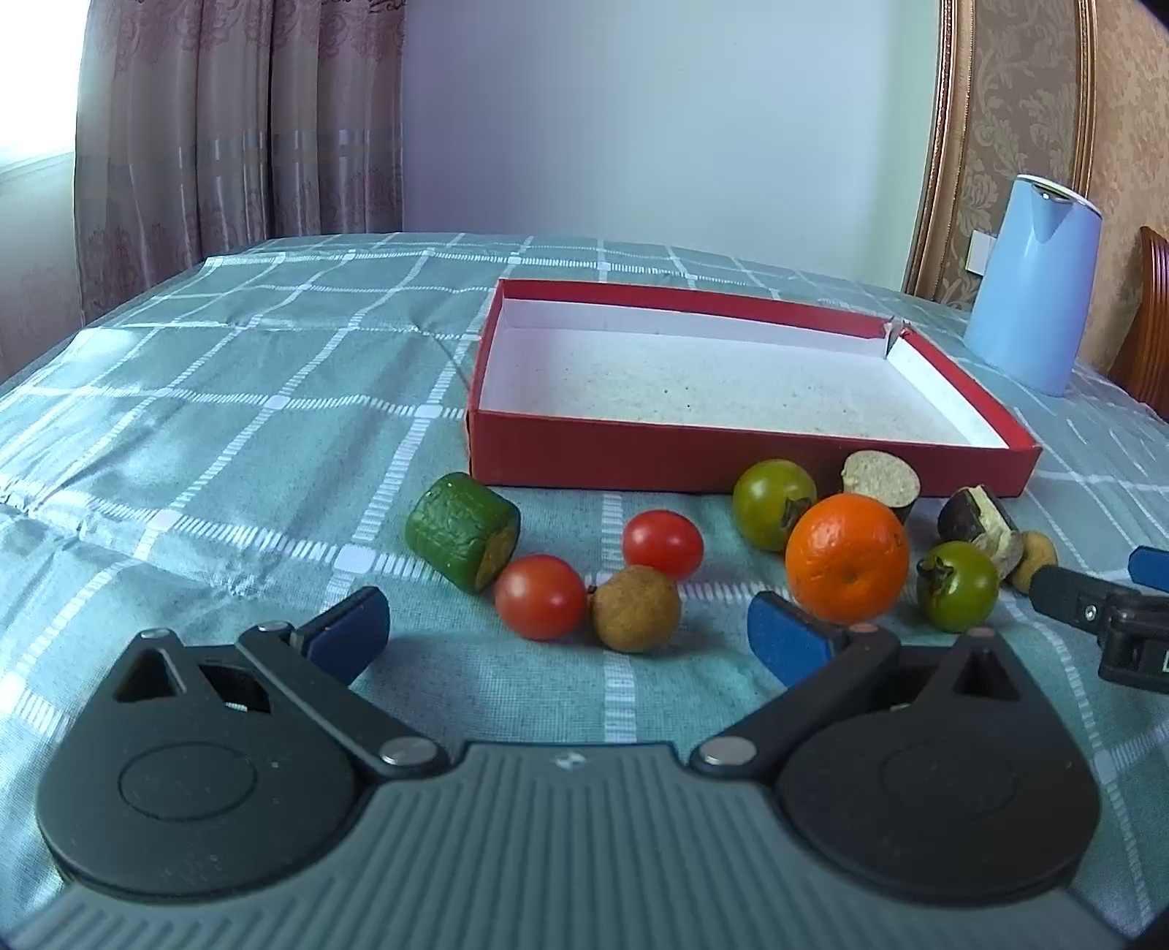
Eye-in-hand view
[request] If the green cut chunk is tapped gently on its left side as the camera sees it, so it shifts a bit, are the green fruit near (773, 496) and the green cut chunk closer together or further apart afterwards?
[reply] Closer together
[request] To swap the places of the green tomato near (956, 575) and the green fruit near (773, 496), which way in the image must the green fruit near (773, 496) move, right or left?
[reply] Right
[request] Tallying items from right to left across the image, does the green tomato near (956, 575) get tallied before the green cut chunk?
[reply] Yes
